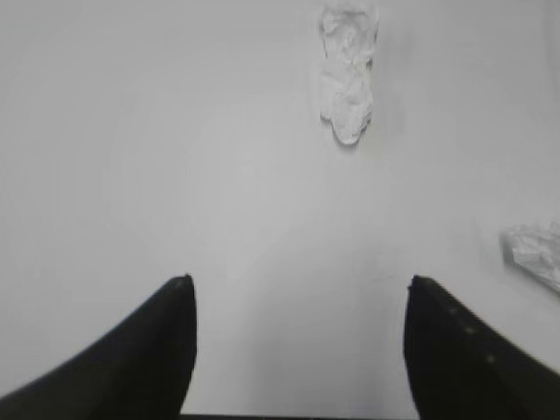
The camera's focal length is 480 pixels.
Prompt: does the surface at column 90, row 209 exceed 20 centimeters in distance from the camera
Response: Yes

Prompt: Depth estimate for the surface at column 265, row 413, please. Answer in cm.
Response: 30.4 centimeters

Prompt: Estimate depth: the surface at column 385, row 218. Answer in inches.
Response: 12.6 inches

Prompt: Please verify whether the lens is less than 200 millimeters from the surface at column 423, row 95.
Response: No

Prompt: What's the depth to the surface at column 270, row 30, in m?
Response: 0.343 meters

